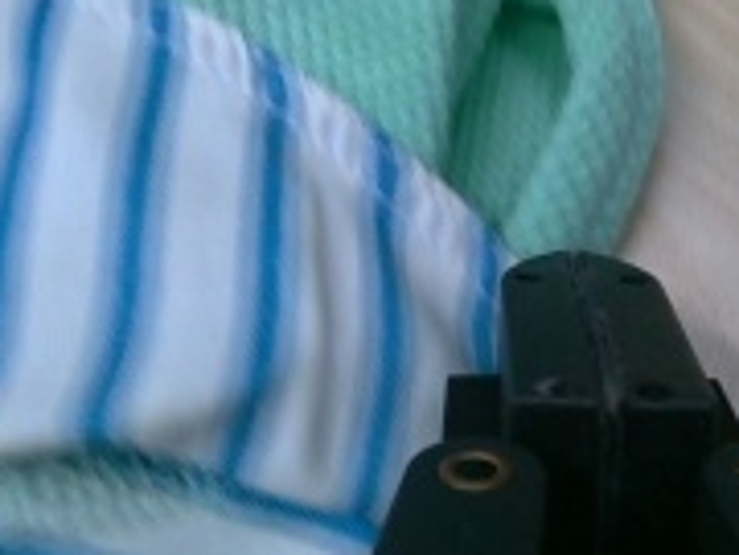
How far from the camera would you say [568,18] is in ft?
0.365

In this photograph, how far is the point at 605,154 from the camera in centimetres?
10.1

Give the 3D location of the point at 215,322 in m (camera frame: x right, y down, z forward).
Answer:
(-0.016, 0.005, 0.097)

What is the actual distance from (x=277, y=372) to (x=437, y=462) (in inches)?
1.21

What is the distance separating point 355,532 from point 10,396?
0.130ft

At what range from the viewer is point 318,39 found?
0.106 metres

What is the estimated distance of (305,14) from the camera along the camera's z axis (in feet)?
0.355

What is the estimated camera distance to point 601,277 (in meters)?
0.088

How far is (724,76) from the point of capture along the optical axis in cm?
12.8

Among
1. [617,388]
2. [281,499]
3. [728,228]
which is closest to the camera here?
[617,388]

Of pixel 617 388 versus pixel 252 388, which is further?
pixel 252 388

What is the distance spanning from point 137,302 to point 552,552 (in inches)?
2.05

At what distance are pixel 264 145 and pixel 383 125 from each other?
0.046ft

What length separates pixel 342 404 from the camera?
0.095m

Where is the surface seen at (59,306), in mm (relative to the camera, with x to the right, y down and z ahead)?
(-33, 3, 103)

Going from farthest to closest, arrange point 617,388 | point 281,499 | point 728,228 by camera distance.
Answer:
point 728,228
point 281,499
point 617,388

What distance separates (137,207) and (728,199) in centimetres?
7.7

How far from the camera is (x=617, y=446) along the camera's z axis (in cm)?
6.9

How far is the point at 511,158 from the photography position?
0.111m

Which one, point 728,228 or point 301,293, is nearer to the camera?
point 301,293

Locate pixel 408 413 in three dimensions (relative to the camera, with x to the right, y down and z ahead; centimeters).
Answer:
(0.4, 1.4, 9.6)

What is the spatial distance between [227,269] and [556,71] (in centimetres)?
5.1
